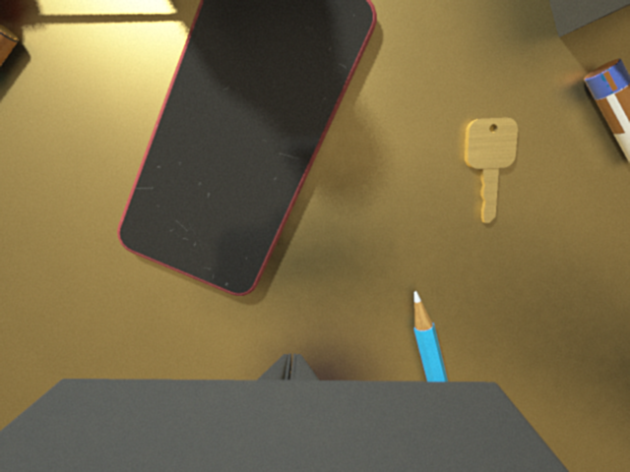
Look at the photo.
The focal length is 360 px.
Not the pixel distance, the real one: how far is the spot at (x=307, y=175) from the key located at (x=490, y=155)? -> About 89 mm.
Depth to the battery located at (x=613, y=98), please. -> About 162 mm.
How far does the camera sit from the spot at (x=69, y=89)? -> About 166 mm.
How far back from the lens is the pencil located at (x=428, y=343)? -> About 187 mm.
